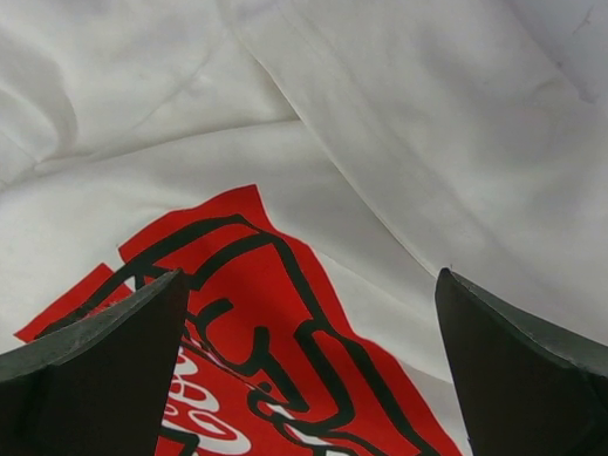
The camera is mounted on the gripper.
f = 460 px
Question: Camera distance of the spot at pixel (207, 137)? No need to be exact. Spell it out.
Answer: eight inches

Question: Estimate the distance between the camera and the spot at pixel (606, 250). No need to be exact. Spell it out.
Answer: seven inches

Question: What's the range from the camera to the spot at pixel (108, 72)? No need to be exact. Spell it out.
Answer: nine inches

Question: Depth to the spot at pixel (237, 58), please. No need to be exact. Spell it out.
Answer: eight inches

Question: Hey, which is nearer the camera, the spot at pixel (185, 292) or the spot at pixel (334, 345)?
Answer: the spot at pixel (185, 292)

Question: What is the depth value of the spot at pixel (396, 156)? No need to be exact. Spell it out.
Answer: seven inches

